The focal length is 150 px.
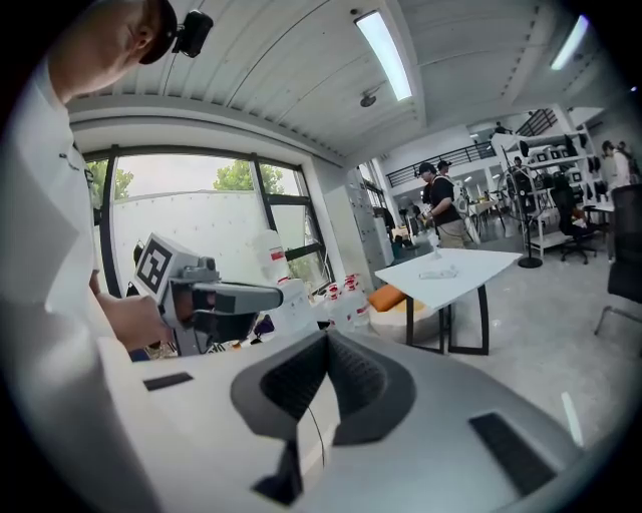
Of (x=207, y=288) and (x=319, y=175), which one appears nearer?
(x=207, y=288)

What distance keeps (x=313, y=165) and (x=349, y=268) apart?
187.1 cm

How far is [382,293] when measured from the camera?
1788 mm

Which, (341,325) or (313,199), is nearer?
(341,325)

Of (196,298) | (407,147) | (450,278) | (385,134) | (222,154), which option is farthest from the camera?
(407,147)

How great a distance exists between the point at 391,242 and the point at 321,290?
2.53 meters

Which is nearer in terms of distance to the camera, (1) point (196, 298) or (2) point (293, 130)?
(1) point (196, 298)

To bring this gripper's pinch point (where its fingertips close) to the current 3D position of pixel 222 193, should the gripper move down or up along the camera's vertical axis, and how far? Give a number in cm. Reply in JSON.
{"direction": "up", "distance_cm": 74.1}

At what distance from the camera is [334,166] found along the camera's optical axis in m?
3.00

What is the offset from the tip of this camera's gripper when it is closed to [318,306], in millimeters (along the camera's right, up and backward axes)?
(-86, -577, -1629)

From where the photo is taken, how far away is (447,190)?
137.5 centimetres

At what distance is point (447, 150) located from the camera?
4567 mm

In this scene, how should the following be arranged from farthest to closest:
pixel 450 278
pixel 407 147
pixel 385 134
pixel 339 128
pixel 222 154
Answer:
pixel 407 147, pixel 385 134, pixel 339 128, pixel 222 154, pixel 450 278

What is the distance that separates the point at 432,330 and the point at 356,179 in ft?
12.61

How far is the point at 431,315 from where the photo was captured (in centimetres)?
113.1

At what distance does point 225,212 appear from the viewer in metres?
1.48

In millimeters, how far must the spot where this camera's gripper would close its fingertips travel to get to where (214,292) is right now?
125

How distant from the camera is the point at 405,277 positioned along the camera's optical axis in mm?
877

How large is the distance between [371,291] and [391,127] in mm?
3179

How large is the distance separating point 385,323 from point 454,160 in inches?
293.79

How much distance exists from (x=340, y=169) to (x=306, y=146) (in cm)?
119.9

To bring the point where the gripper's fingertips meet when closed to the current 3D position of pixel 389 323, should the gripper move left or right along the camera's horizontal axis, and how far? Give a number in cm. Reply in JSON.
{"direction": "right", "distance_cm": 61.2}

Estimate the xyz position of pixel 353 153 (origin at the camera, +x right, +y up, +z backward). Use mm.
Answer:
(626, 2296, -3071)

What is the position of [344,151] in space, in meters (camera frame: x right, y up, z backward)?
(0.407, 2.281, -2.990)

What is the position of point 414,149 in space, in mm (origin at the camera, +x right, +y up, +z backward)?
(4022, 4725, -5472)

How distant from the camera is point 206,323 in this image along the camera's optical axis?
152 millimetres

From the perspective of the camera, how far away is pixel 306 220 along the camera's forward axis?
2555mm
